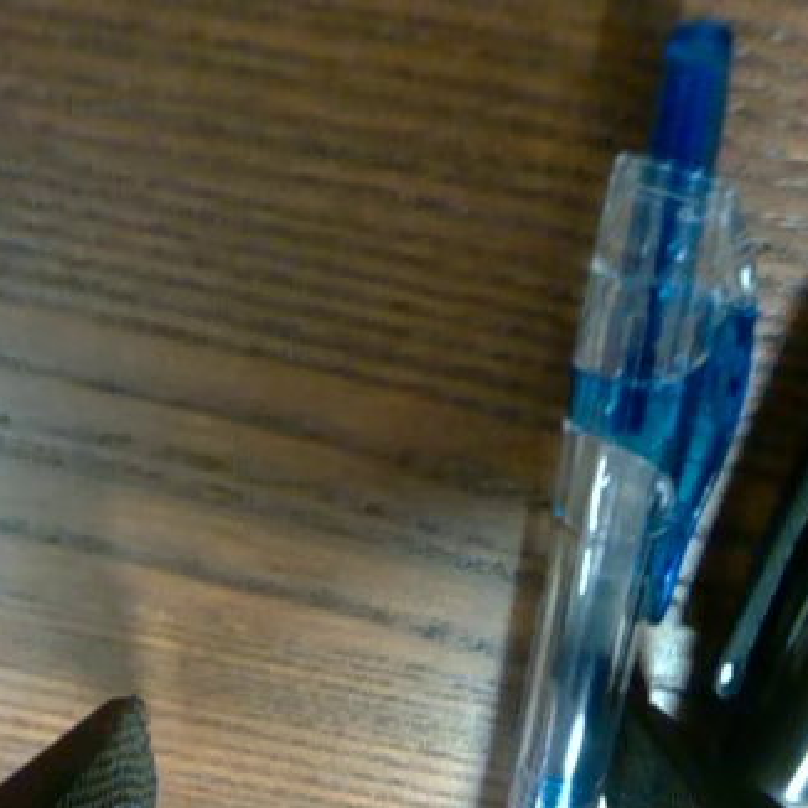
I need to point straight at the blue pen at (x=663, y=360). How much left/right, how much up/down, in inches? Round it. 1 inch right; 2 inches up
